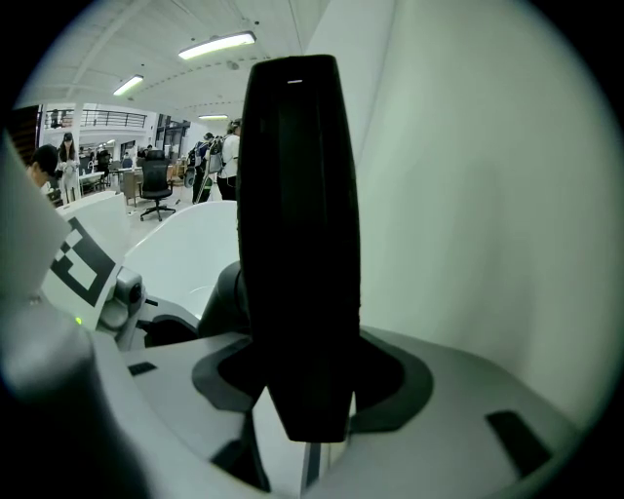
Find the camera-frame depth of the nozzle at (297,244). 6.5 centimetres
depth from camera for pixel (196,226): 81.1 centimetres
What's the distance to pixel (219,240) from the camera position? 89.9 centimetres
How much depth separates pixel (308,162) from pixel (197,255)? 76.4 centimetres
